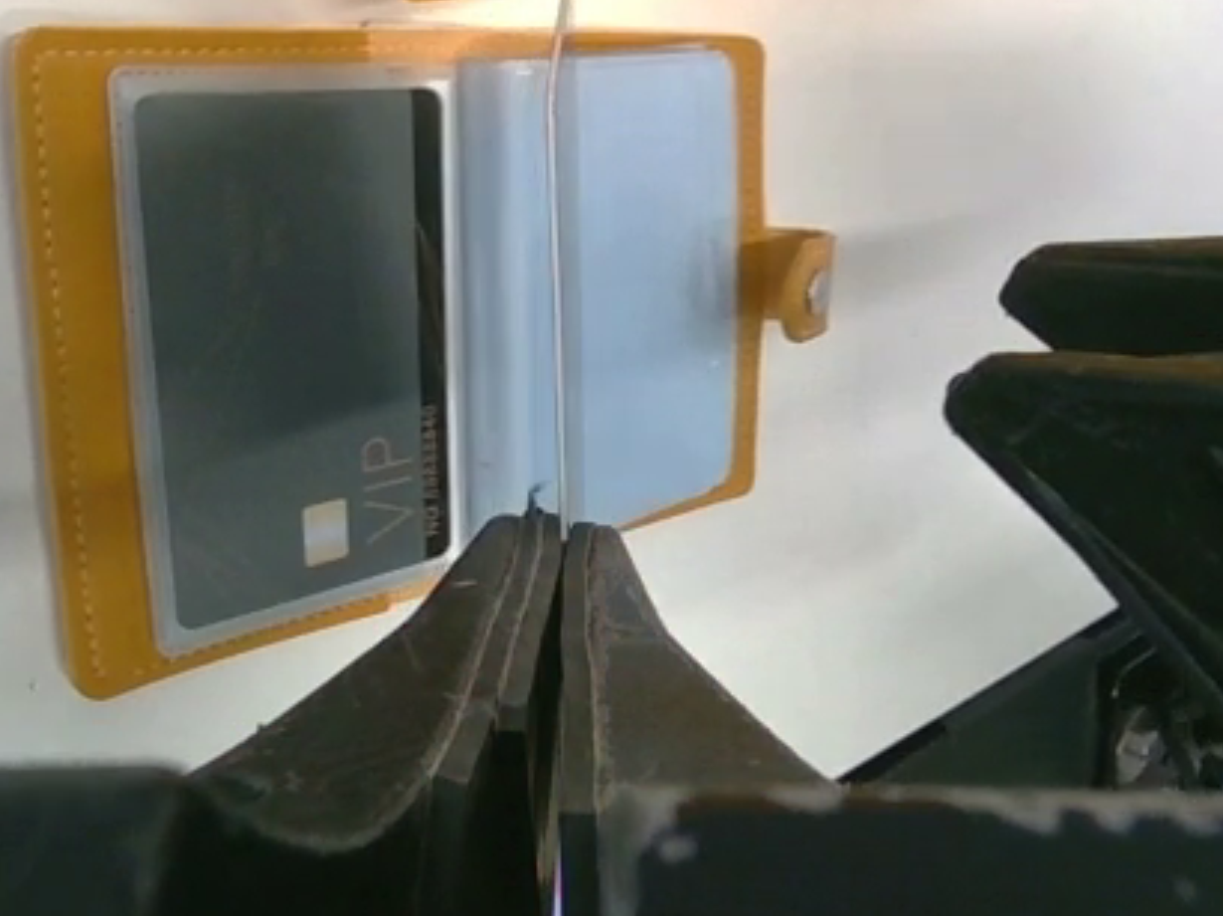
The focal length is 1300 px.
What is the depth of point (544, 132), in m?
0.240
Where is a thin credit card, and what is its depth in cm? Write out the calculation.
Location: (293, 192)
Edge pixels: (285, 95), (303, 599)
Span in pixels = sqrt((303 - 285)**2 + (599 - 95)**2) = 504 px
Physical span ~ 8.5 cm
Depth = focal length * physical span / span in pixels = 1300 * 8.5 / 504 = 21.9 cm
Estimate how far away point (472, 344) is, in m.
0.239
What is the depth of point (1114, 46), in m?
0.382
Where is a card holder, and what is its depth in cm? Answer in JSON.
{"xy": [398, 323], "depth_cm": 22.7}
